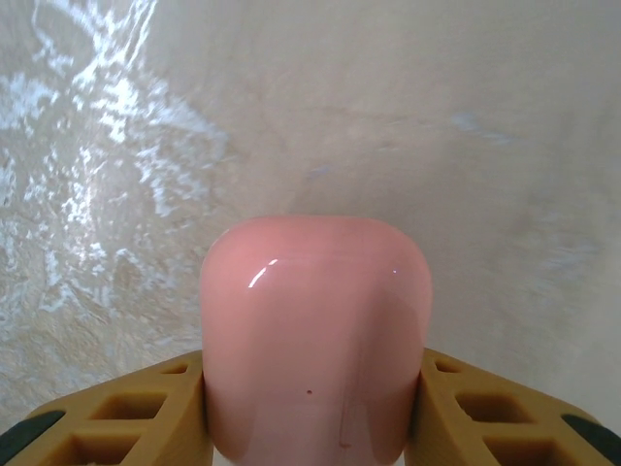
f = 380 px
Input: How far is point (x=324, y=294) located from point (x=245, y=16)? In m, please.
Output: 0.08
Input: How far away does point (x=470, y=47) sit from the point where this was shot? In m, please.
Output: 0.10
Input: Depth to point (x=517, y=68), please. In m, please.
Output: 0.11
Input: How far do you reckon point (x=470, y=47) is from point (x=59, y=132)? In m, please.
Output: 0.11
